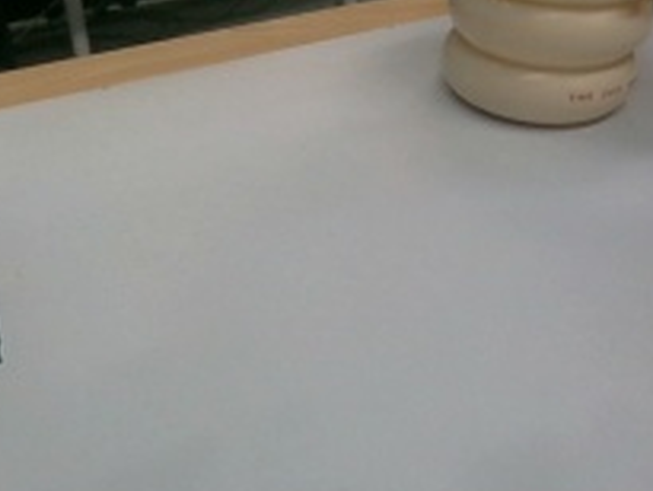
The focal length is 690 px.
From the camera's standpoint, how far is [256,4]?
2162 mm

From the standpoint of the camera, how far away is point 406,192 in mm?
320

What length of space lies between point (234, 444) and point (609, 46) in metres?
0.257

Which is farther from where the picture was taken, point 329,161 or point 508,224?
point 329,161

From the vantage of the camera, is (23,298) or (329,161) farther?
(329,161)

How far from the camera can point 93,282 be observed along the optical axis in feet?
0.874

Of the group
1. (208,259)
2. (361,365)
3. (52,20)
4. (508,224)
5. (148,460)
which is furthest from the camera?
(52,20)

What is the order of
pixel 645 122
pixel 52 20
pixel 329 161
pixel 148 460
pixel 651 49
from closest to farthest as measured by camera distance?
pixel 148 460 < pixel 329 161 < pixel 645 122 < pixel 651 49 < pixel 52 20

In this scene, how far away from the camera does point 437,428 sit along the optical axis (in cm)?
22.2

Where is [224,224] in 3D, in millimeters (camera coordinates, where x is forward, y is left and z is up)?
(298, 44, 9)

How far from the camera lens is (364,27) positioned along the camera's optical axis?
1.669 feet

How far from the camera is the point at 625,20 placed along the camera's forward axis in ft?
1.089

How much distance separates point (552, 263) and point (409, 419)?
100 millimetres

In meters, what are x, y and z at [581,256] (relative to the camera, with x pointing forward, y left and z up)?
(0.289, -0.102, -0.004)

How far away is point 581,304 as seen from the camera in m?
0.267

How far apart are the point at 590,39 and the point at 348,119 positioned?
0.123 meters

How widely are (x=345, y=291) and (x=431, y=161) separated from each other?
10.4cm

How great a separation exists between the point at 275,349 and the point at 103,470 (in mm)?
70

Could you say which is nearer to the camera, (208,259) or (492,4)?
(208,259)

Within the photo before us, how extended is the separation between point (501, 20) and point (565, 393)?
0.190m

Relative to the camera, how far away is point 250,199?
312mm

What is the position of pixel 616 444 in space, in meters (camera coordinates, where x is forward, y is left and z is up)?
(0.221, -0.087, -0.060)

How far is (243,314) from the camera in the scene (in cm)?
25.6
